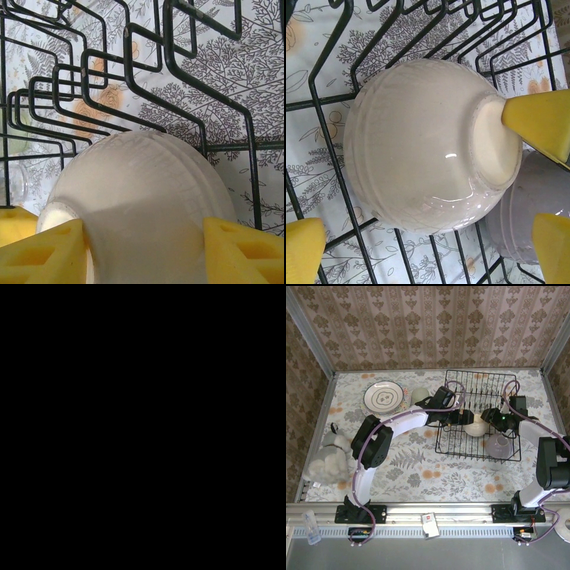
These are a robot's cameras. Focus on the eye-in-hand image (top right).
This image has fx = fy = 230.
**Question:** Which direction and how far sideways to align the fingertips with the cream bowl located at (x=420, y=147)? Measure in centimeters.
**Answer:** left: 0.3 centimeters

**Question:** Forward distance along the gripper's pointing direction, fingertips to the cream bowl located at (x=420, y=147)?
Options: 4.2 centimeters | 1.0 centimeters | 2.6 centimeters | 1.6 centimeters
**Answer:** 2.6 centimeters

